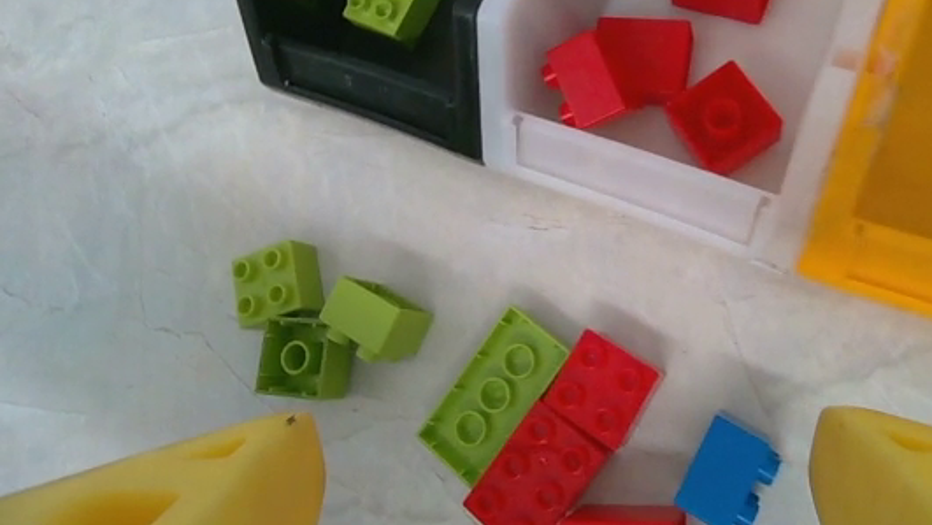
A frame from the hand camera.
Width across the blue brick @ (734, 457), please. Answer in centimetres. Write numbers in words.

two centimetres

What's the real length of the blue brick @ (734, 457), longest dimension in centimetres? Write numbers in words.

three centimetres

